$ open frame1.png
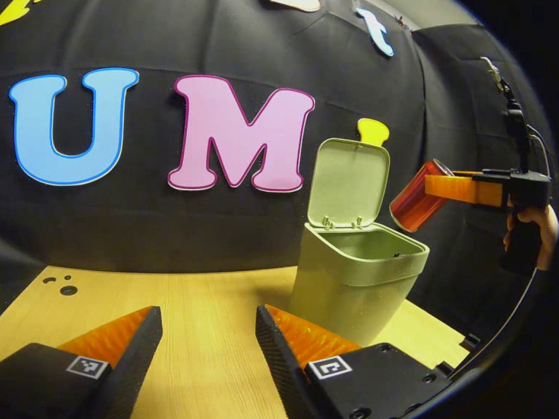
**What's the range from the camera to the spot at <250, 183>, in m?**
I'd say 0.579 meters.

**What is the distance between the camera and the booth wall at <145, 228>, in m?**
It's about 0.510 meters away.

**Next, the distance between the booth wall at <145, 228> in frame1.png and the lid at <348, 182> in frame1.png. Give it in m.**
Approximately 0.493 meters.

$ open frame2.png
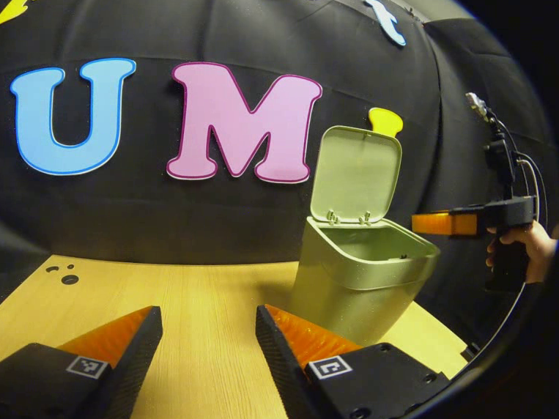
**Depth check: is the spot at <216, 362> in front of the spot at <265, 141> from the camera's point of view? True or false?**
true

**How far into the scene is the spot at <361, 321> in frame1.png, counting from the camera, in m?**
It's roughly 0.346 meters from the lens.

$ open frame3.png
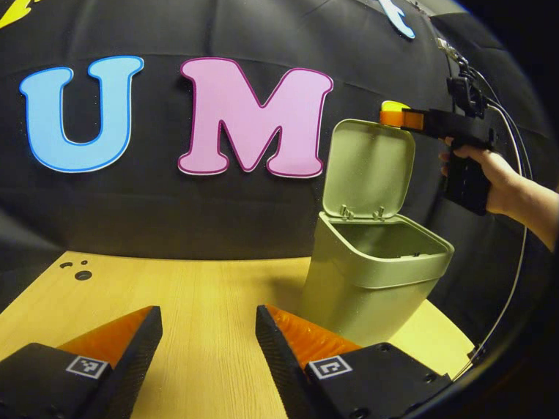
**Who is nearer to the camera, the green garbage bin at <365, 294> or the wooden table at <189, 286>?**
Should be the green garbage bin.

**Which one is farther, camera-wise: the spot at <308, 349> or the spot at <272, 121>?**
My answer is the spot at <272, 121>.

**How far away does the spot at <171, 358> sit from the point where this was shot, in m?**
I'd say 0.315 meters.

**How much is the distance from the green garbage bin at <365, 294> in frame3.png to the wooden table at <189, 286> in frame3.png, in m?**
Roughly 0.443 meters in a straight line.

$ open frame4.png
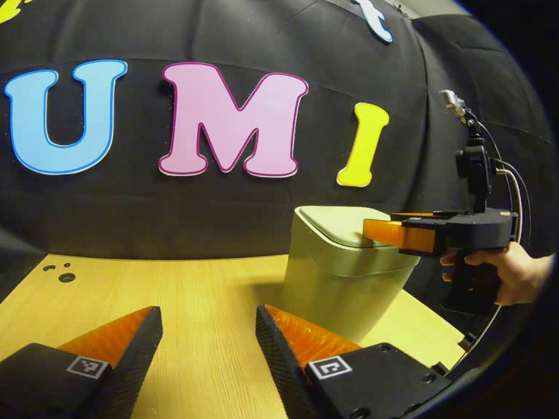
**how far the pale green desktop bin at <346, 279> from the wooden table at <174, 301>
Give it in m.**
About 0.401 meters apart.

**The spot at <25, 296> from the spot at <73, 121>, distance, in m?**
That's roughly 0.535 meters.

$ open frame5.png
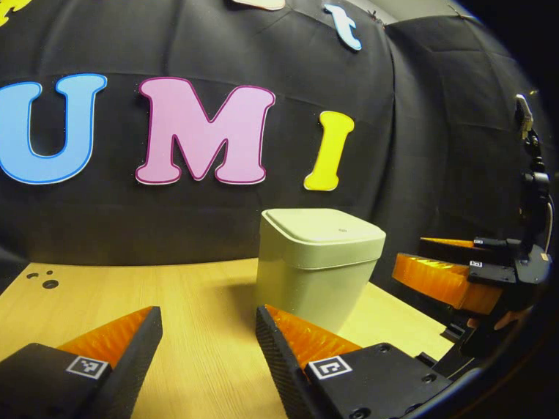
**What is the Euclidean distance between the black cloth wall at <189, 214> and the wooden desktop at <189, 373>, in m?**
That's roughly 0.453 meters.

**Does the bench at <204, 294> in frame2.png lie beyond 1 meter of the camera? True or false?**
false

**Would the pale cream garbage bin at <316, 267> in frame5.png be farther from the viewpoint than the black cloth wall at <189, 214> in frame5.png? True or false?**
false

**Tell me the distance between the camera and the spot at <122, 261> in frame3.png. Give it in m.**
The spot at <122, 261> in frame3.png sits about 0.576 meters away.

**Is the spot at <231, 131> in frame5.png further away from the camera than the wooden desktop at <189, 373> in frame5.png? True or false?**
true

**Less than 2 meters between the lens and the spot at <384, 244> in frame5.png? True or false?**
true

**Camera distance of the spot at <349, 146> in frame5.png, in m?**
0.800 meters from the camera.

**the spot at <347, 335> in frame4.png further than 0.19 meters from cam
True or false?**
true

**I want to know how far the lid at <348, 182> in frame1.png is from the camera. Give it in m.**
Depth: 0.482 meters.

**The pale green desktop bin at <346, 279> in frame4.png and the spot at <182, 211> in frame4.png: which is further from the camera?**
The spot at <182, 211> in frame4.png is deeper.

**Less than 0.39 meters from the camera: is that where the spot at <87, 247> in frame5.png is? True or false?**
false

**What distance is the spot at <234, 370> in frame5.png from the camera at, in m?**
0.334 meters.

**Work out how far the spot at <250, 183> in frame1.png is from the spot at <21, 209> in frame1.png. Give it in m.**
Approximately 0.630 meters.

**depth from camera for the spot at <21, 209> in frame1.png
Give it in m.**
I'd say 0.321 meters.

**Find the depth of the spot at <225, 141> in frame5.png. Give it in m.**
Estimated at 0.564 meters.

